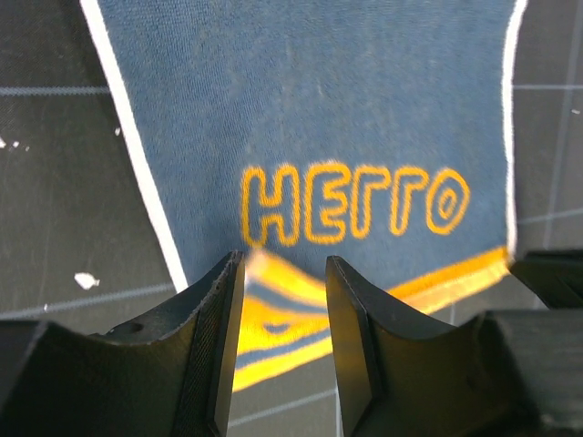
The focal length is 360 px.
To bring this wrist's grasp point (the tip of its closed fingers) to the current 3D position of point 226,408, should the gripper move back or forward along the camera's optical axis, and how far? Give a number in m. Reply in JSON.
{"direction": "back", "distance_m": 0.043}

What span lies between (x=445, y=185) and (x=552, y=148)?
4.86 inches

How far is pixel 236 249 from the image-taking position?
210 millimetres

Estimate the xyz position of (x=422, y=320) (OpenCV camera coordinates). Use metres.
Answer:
(0.029, 0.022, 0.079)

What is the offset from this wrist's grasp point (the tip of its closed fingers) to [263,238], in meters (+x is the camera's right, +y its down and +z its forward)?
(-0.014, -0.007, 0.065)

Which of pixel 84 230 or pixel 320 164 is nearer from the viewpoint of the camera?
pixel 84 230

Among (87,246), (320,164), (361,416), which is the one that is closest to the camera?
(361,416)

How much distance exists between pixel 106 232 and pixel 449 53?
243 mm

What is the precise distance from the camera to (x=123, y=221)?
19.0 cm

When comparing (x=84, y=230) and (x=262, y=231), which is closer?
(x=84, y=230)

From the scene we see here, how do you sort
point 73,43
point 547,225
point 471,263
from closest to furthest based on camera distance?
point 73,43 < point 471,263 < point 547,225

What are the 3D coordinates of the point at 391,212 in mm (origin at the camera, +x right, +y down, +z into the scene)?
(67, -5, 242)

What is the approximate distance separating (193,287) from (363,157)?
0.155 meters

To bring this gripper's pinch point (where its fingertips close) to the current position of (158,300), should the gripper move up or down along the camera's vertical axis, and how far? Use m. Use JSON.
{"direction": "down", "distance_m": 0.028}

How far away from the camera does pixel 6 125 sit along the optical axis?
163mm

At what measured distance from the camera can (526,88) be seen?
0.272m

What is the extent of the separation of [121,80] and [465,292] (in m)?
0.283

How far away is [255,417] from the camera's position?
9.78 inches

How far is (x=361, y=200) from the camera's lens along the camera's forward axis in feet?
0.758

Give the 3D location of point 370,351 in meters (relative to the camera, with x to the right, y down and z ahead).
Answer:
(0.016, 0.026, 0.072)

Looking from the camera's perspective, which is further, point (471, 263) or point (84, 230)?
point (471, 263)

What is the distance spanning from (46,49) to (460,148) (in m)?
0.250

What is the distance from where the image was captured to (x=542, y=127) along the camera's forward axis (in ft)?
0.942

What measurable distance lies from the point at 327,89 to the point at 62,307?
0.192 meters

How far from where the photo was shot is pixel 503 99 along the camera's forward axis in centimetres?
26.0

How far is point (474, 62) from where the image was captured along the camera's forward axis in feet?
0.809

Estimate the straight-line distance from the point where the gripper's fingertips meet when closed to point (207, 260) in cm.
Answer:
7.4
